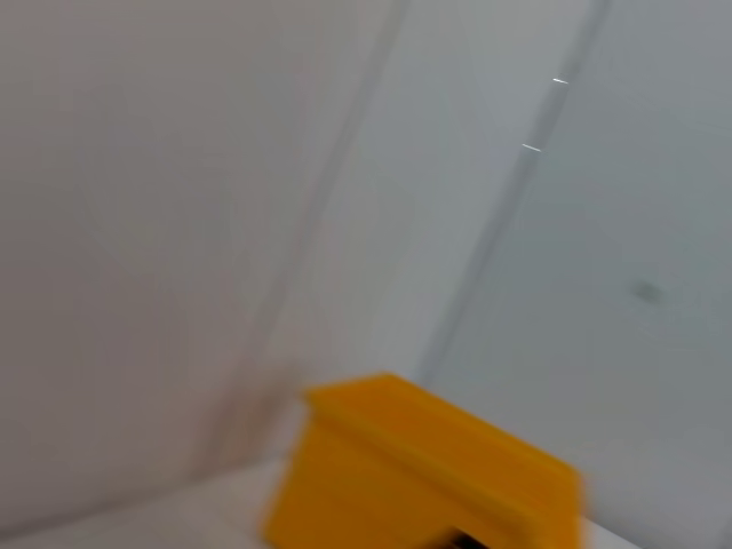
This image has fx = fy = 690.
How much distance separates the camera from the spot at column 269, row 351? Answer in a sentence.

The distance from the camera to the spot at column 269, row 351 is 562 millimeters.

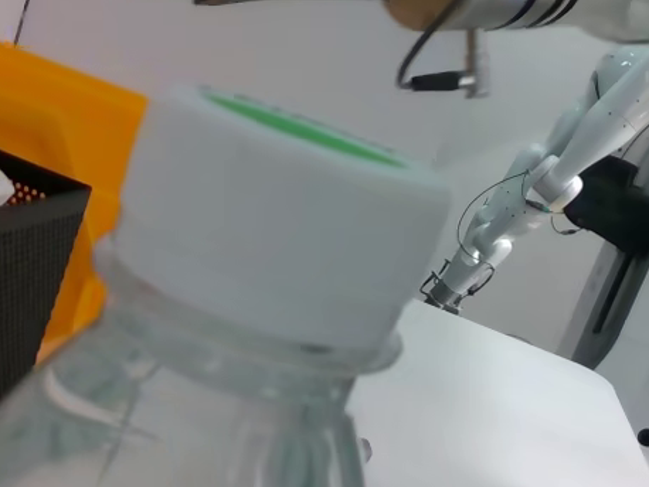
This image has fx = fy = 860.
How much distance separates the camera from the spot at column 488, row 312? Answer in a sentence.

The distance from the camera to the spot at column 488, row 312 is 2568 millimeters.

